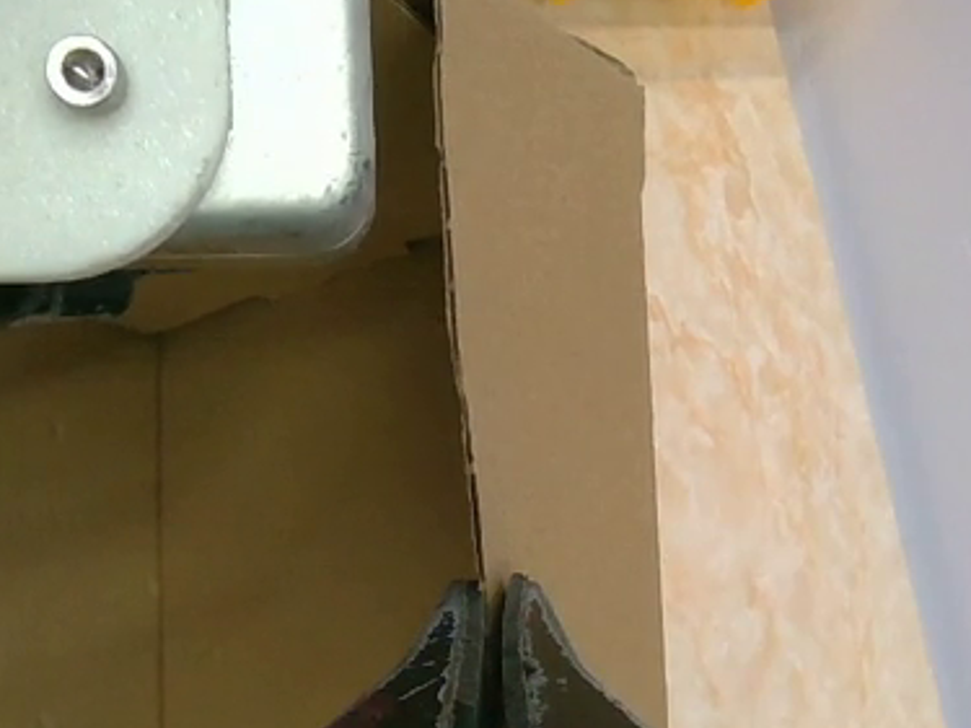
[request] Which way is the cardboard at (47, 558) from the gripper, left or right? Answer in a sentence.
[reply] The answer is left.
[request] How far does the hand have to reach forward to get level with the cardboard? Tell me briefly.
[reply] Around 8cm to go.
